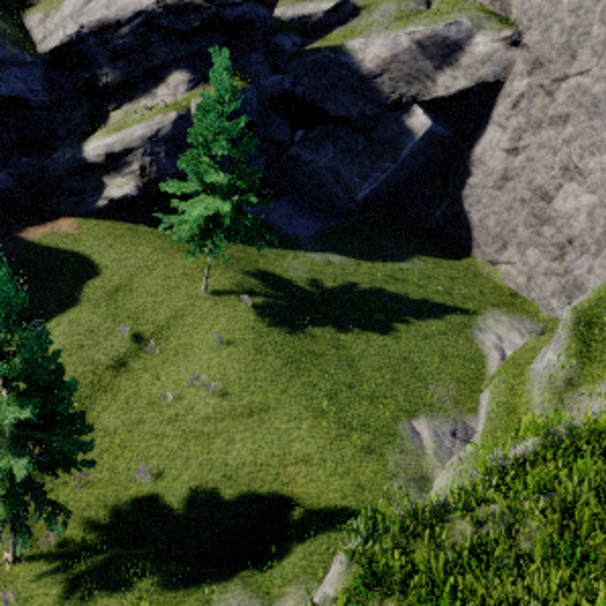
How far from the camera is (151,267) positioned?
100 ft

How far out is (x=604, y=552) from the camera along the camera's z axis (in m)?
10.2

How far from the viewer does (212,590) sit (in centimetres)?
1793

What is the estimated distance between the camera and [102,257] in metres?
31.0

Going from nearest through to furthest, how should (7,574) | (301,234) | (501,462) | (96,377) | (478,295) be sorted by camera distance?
(501,462), (7,574), (96,377), (478,295), (301,234)

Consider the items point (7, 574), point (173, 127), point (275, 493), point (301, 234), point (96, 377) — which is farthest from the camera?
point (301, 234)

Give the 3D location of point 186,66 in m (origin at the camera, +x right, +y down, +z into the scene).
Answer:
(-5.55, -11.31, 30.09)

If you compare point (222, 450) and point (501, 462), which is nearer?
point (501, 462)

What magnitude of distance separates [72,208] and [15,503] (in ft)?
70.6

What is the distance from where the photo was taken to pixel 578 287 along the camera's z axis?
30.9 m

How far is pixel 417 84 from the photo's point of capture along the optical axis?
34.2m

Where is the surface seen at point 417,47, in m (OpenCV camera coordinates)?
(5.95, -13.35, 33.01)

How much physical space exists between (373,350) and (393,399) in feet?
10.1

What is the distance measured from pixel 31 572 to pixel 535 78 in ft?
97.7

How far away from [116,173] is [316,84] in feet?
37.9

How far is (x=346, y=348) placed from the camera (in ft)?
92.7

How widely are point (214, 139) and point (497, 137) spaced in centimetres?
1679

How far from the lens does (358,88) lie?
34387mm

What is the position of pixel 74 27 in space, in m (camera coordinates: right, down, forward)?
(-10.51, -12.73, 29.03)

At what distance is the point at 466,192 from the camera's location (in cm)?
3721

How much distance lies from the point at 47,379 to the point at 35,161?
21037 millimetres

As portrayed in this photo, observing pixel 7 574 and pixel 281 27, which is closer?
pixel 7 574

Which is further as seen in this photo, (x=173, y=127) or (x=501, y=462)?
(x=173, y=127)
